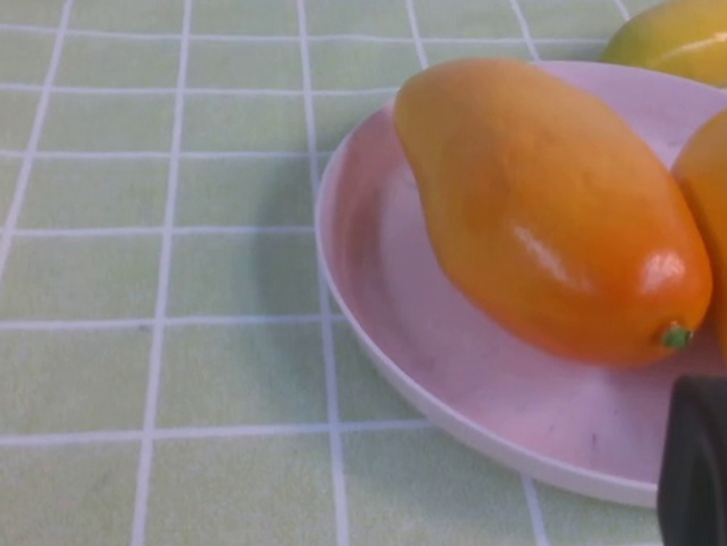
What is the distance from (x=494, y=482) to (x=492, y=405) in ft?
0.076

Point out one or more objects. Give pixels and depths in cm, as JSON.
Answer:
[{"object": "mangoes", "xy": [546, 221], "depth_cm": 23.8}, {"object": "pink plate", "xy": [402, 309], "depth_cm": 29.1}]

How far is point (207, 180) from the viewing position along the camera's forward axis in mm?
335

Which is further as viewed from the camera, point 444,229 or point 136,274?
point 136,274

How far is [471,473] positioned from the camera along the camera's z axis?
0.254m

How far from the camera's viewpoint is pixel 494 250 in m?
0.242

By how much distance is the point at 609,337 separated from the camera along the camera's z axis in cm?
23.8

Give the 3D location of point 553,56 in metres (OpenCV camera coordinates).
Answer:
(0.081, -0.092, 0.409)

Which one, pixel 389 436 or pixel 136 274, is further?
pixel 136 274

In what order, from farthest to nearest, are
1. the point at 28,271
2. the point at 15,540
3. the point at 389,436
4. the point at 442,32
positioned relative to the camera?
the point at 442,32, the point at 28,271, the point at 389,436, the point at 15,540

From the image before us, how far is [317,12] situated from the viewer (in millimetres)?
423

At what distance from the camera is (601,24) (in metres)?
0.430

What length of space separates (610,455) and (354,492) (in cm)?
6.9

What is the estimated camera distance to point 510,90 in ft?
0.893

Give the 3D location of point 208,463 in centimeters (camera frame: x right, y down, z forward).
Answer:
(-4.0, 4.9, 25.2)

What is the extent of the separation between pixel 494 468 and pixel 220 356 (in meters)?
0.083

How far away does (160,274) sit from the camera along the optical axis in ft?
0.986
